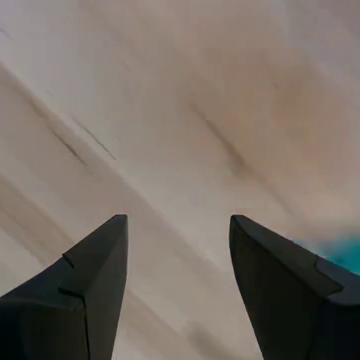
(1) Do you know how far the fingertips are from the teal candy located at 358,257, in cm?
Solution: 8.6 centimetres from the fingertips.
